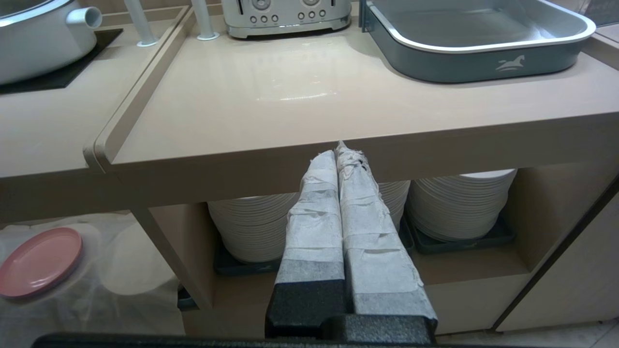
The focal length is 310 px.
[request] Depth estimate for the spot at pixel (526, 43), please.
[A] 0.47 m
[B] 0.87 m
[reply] A
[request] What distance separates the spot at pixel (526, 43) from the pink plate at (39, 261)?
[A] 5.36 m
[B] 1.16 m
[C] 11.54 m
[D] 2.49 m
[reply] B
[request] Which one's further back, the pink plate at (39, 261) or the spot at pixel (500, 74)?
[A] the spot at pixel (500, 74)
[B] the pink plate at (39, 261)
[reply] B
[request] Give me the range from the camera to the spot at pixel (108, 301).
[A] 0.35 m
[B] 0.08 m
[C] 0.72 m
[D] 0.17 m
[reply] C
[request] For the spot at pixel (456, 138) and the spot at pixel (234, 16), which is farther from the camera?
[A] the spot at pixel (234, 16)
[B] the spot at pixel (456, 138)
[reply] A
